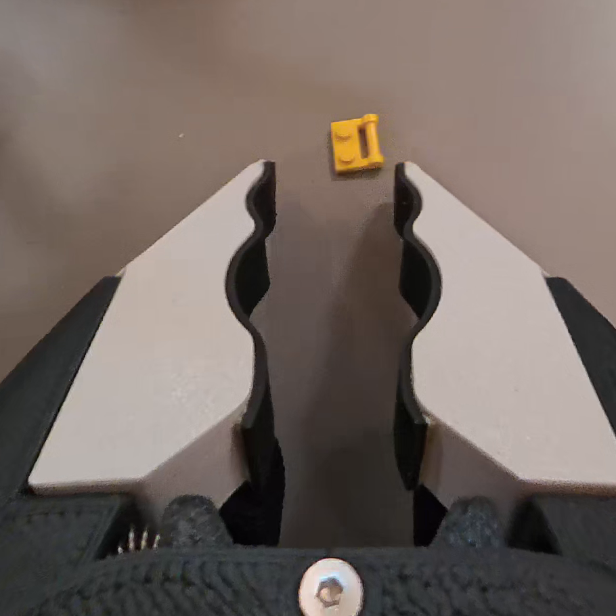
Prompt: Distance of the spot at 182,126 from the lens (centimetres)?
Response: 17.4 cm.

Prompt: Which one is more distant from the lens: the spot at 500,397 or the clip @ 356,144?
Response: The clip @ 356,144.

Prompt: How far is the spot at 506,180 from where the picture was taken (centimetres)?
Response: 15.1 cm.

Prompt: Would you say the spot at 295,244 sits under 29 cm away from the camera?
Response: Yes.

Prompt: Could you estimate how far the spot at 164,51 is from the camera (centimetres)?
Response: 18.0 cm.

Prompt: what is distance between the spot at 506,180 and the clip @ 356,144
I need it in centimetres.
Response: 4.5 cm.

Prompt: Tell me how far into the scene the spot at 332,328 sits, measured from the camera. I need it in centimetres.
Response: 15.6 cm.

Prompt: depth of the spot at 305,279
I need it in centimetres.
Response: 15.9 cm.

